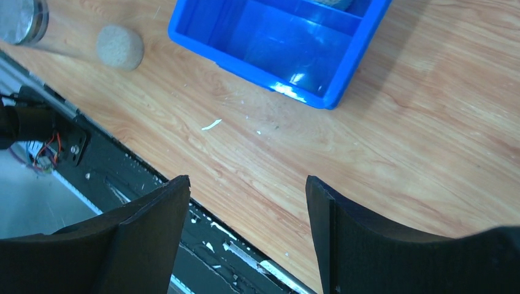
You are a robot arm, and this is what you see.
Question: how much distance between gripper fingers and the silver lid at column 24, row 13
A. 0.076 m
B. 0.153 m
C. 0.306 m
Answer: C

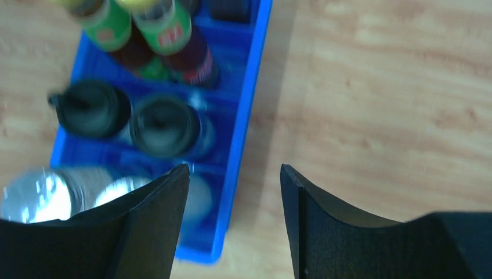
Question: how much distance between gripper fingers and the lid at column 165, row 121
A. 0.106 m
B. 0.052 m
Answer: A

